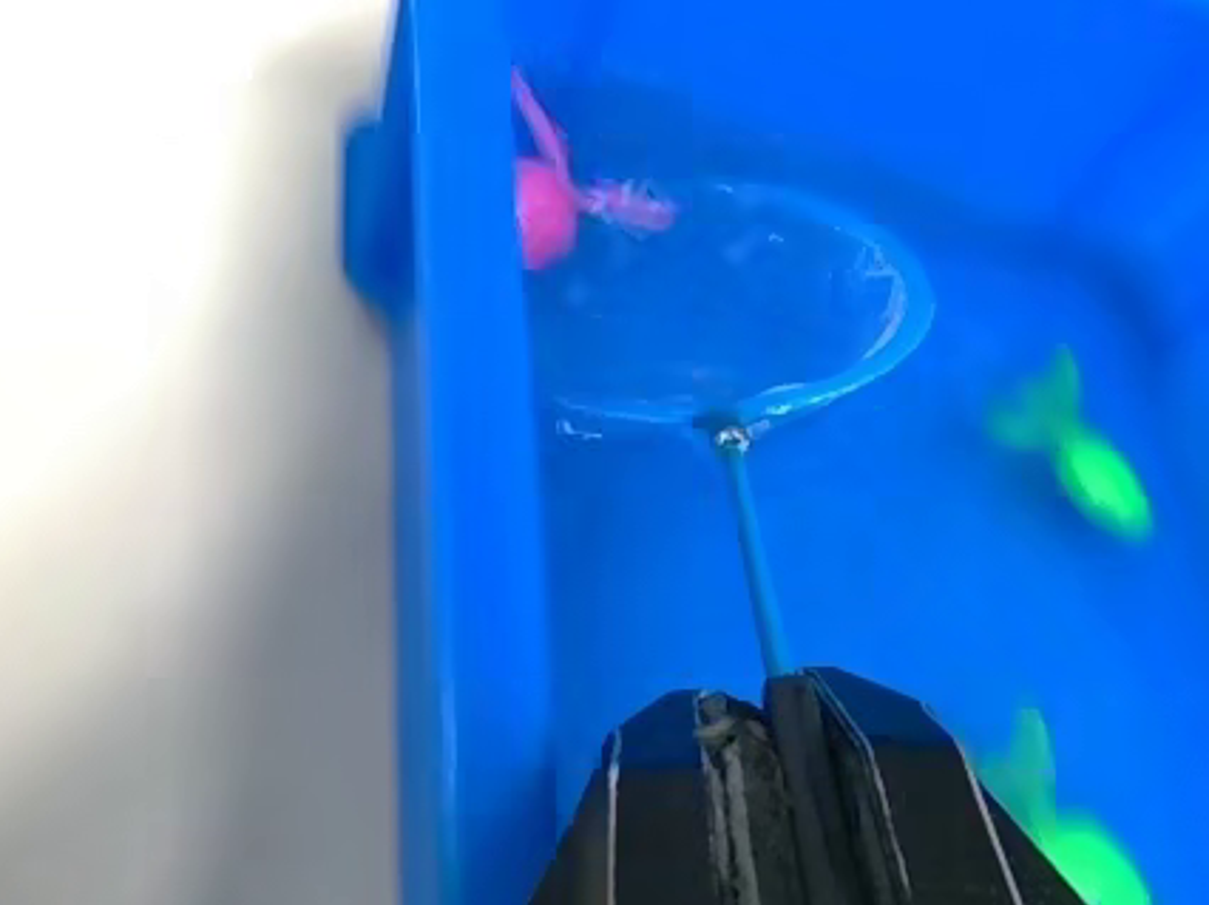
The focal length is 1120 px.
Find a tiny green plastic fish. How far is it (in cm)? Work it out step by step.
Location: (1048, 426)
Edge pixels: (1024, 386), (1150, 525)
Apparent size = √((1150 − 1024)² + (525 − 386)²) = 188 px
Physical size ≈ 4.1 cm
Distance = focal length × physical size / apparent size = 1120 × 4.1 / 188 = 24.4 cm
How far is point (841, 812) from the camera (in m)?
0.071
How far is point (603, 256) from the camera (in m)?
0.202
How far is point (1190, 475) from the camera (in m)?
0.258
